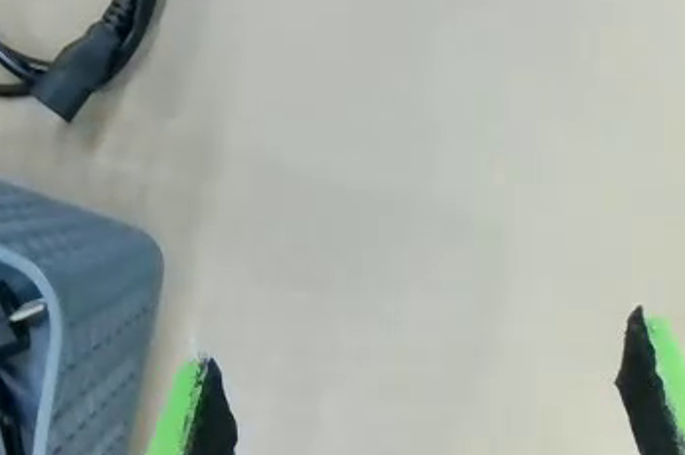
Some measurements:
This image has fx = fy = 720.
Input: If the photo were flipped horizontally, which side would the plug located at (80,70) be on, right or left?
Output: right
Input: Would the plug get closer to the centre if the camera's view shifted left?
Output: yes
